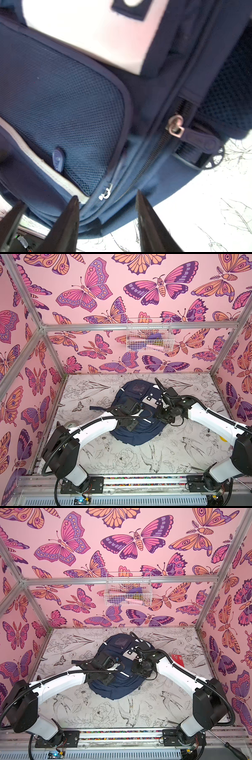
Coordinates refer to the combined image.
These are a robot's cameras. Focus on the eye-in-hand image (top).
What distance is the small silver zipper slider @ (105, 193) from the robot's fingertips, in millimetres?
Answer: 25
